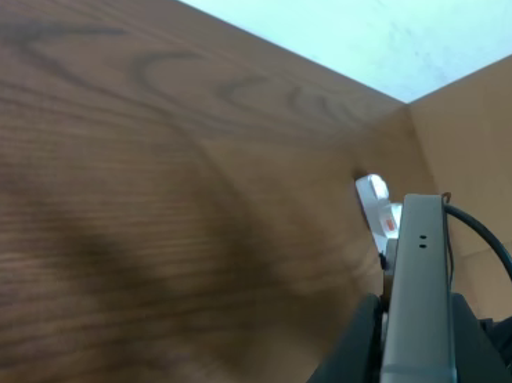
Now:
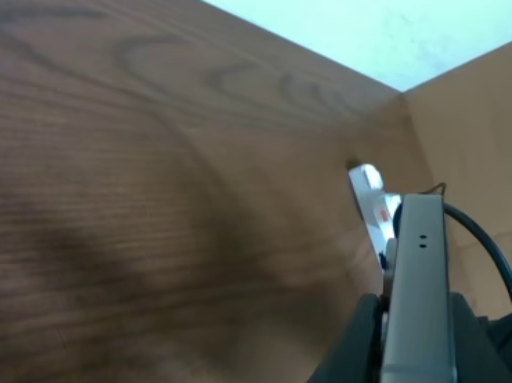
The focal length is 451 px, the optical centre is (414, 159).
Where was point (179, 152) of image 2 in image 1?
[194, 163]
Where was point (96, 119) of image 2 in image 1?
[118, 131]
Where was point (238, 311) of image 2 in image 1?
[251, 317]
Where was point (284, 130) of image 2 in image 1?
[293, 141]
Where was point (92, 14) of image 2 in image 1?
[114, 32]
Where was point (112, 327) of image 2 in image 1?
[134, 329]
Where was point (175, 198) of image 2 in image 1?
[191, 207]
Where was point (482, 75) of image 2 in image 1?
[485, 86]
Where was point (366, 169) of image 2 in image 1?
[372, 179]
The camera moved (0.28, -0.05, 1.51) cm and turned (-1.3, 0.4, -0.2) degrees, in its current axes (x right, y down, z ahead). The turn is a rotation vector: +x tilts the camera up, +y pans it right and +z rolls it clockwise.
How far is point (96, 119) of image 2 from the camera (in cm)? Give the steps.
Same point in image 1: (118, 131)
Lens distortion: small
Corrected for the turn = (118, 131) rotated by (1.3, -0.4, 0.2) degrees = (113, 120)
Parallax in x = 113 - 96 = 17 px
Pixels from centre = 113 - 414 = -301 px
Depth = (focal length * move right - pixels from centre * move ahead) / parallax = (451 * 0.28 - (-301) * 1.51) / 17 = (126.28 - (-454.51)) / 17 = 580.79 / 17 = 34.2 cm
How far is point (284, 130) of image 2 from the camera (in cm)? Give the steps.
Same point in image 1: (293, 141)
Lens distortion: small
Corrected for the turn = (293, 141) rotated by (1.3, -0.4, 0.2) degrees = (290, 130)
Parallax in x = 290 - 284 = 6 px, too small to triangulate
Estimated depth ≈ 57.5 cm
